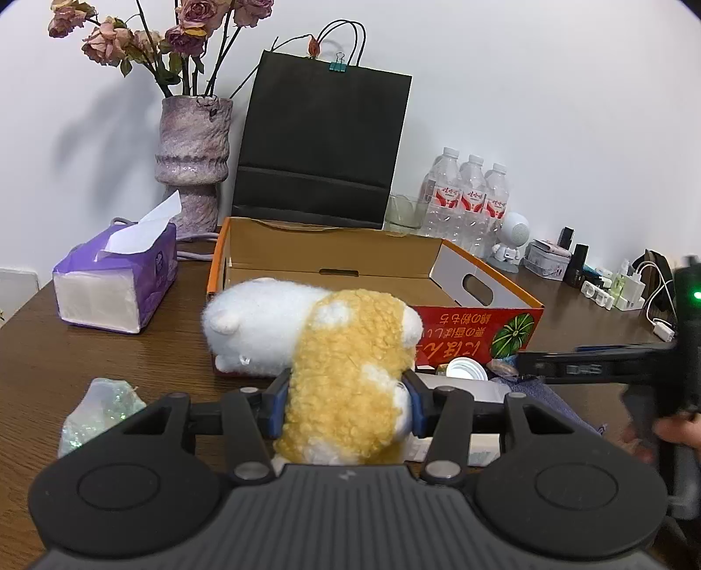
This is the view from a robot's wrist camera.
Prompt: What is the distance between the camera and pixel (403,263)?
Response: 497mm or so.

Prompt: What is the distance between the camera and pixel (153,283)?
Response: 284mm or so.

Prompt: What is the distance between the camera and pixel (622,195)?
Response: 742mm or so.

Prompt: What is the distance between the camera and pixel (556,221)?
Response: 743mm or so.

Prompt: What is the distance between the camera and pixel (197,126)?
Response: 417mm or so.

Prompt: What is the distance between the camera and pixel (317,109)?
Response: 457mm or so.

